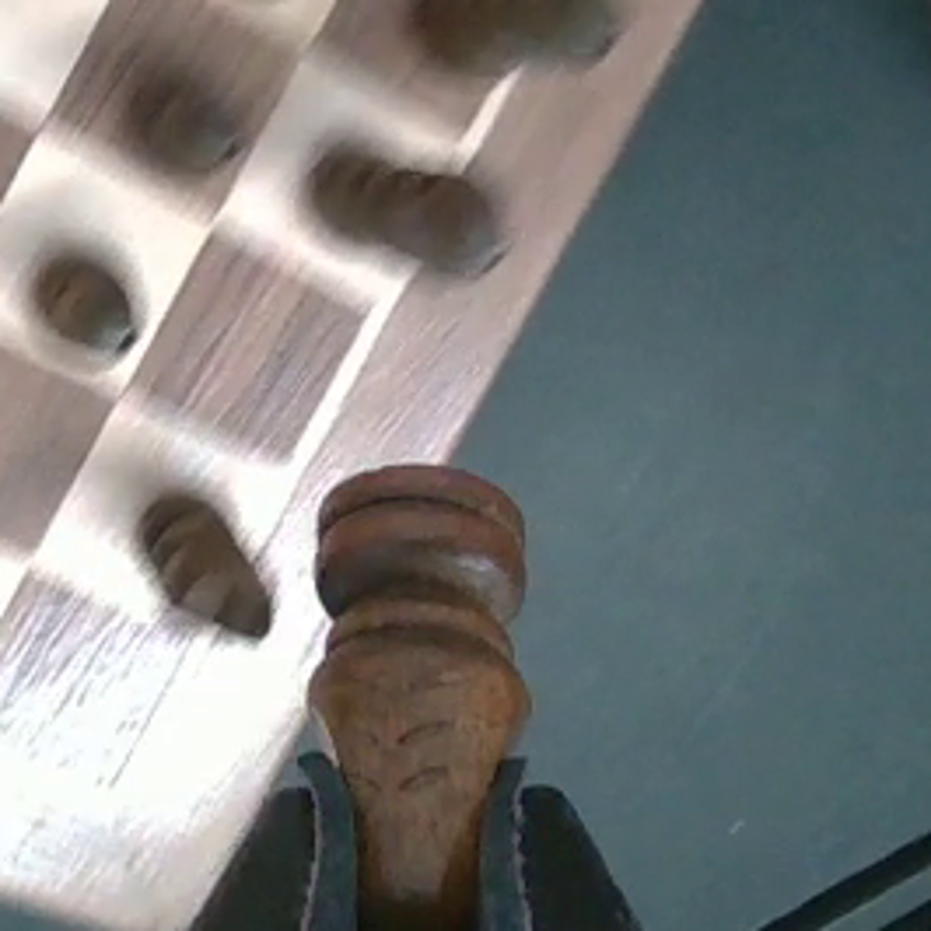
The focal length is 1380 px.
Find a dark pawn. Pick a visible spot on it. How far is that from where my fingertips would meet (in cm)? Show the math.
Where the fingertips would meet: pixel (422, 854), depth ~ 9.6 cm
Dark pawn: pixel (428, 215), depth ~ 17.6 cm
Forward = object depth - fingertip depth = 17.6 - 9.6 = 8.0 cm
Right of the fingertips ~ 0.1 cm
Down from the fingertips ~ -5.4 cm
Distance = sqrt(forward**2 + right**2 + down**2) = sqrt(8.0**2 + 0.1**2 + (-5.4)**2) = 9.7 cm
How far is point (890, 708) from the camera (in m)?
0.307
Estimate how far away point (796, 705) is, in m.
0.298
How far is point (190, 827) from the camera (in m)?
0.233
